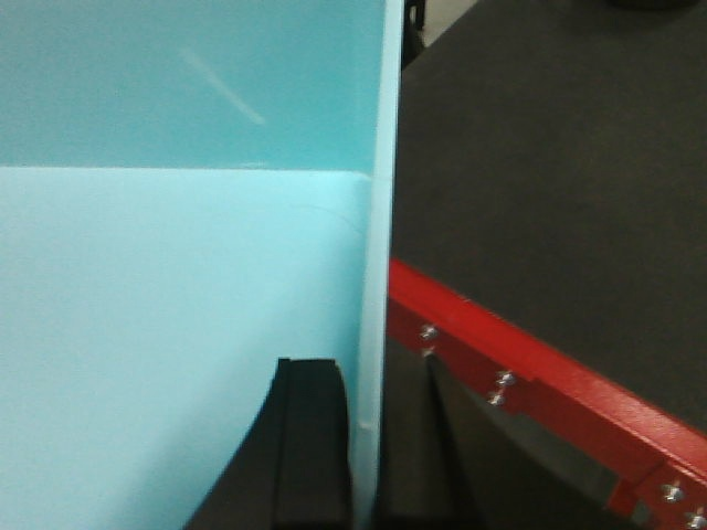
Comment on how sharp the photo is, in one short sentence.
The photo is rather soft and blurry, with little fine detail.
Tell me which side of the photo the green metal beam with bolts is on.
Right side, but the beam is red.
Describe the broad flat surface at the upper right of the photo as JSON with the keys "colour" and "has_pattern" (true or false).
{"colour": "dark grey", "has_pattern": false}
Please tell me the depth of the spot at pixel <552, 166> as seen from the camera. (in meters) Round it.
0.59 meters.
